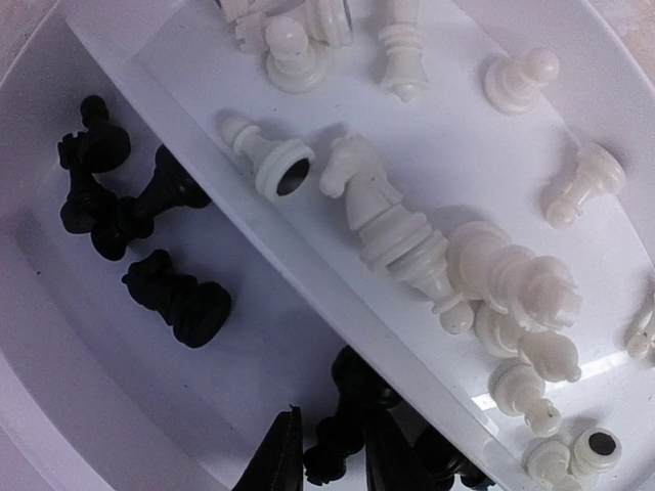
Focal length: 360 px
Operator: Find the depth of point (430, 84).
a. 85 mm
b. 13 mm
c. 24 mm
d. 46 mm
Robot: a. 85 mm
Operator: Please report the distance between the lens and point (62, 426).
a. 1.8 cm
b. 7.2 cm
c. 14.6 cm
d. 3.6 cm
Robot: b. 7.2 cm
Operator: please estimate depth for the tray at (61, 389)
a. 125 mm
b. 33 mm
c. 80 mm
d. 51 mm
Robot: c. 80 mm
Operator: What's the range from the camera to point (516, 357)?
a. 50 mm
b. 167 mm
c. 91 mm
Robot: c. 91 mm
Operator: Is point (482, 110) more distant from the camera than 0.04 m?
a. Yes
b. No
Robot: a. Yes
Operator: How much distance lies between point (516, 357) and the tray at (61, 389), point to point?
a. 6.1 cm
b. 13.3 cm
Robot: b. 13.3 cm
